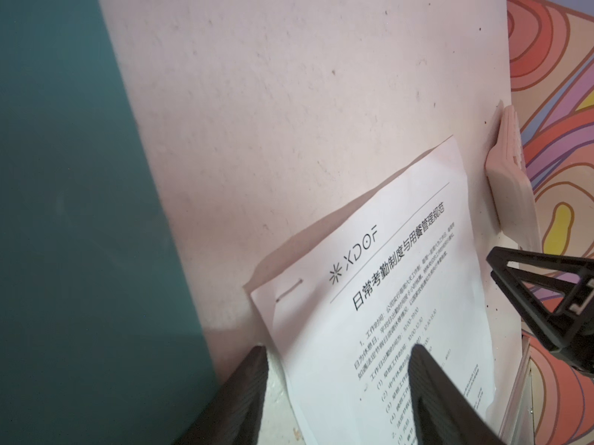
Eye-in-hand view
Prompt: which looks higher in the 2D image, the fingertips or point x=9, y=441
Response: the fingertips

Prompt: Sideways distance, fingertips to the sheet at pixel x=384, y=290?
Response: right: 3.3 cm

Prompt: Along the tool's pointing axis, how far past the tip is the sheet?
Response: about 5.7 cm

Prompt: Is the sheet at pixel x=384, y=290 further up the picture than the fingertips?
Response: yes

